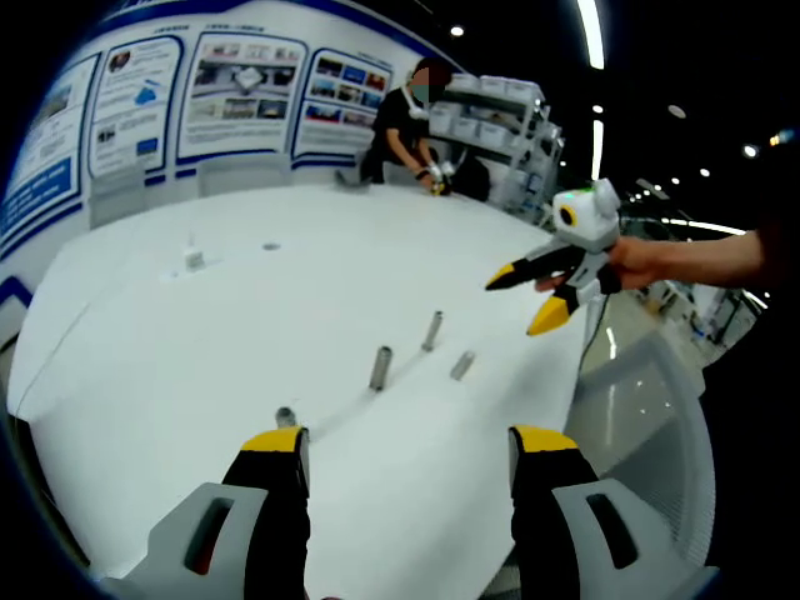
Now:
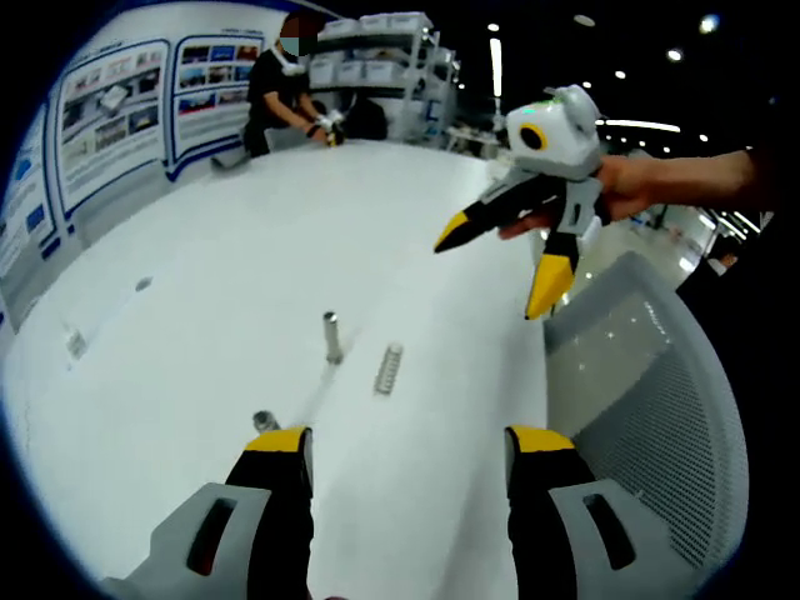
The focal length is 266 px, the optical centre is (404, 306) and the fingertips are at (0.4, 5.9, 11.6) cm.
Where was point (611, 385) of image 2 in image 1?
[620, 443]
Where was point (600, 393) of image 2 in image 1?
[610, 449]
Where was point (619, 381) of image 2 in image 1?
[627, 441]
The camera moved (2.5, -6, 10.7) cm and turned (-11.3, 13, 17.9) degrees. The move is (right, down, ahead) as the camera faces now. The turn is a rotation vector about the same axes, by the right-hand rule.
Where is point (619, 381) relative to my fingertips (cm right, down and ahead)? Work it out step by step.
Match in image 1: (627, 441)
Lens distortion: too large to triangulate
Depth by eye ≈ 20.9 cm
Right of the camera ≈ 23.3 cm
Down from the camera ≈ 8.2 cm
From the fingertips = (right, down, depth) − fingertips = (23.3, 8.2, 20.9) − (0.4, 5.9, 11.6) = (22.9, 2.3, 9.3) cm
Between the fingers? no
